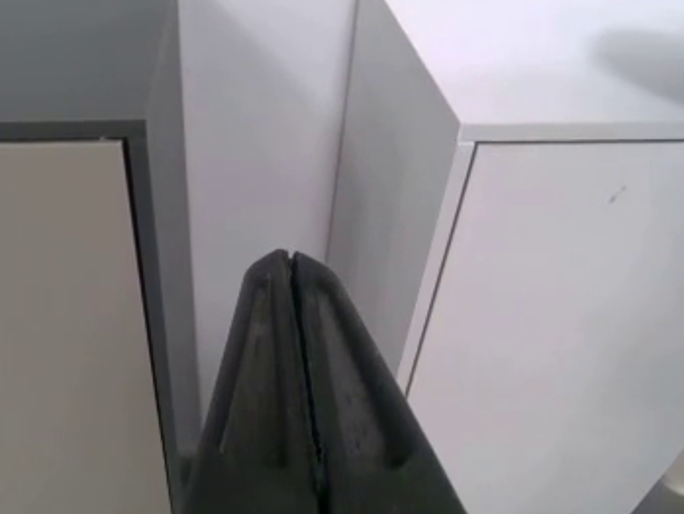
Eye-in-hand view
- depth to the spot at pixel [308, 185]: 26.8 inches
- door position in the image: [594, 332]
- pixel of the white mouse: White mouse not visible
